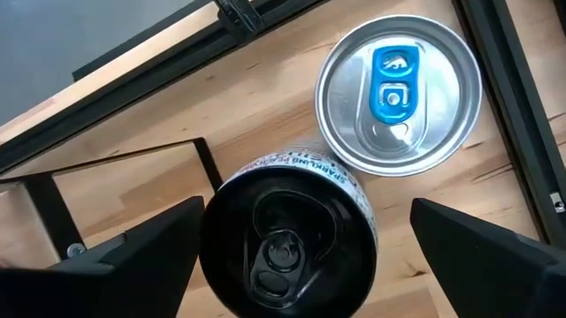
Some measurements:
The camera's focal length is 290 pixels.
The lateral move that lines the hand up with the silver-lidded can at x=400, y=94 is 2.5 centimetres to the right.
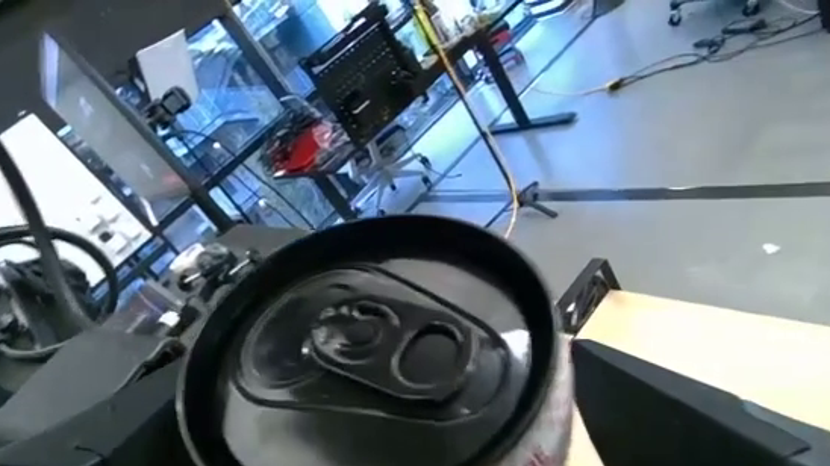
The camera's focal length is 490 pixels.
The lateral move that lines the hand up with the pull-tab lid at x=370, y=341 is 1.1 centimetres to the left.
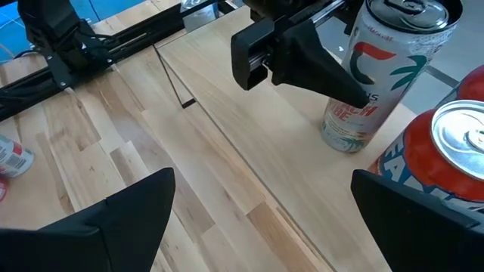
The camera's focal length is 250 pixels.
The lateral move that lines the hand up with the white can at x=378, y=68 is 7.8 centimetres to the right.
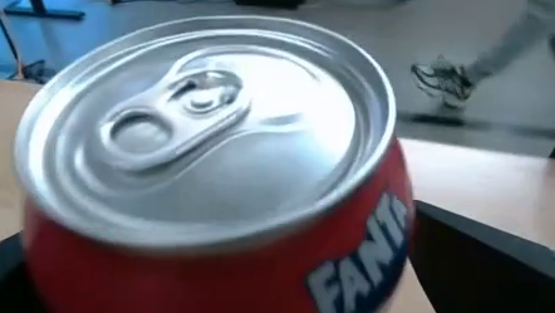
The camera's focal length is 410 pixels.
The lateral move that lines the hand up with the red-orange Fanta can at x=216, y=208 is 1.2 centimetres to the left.
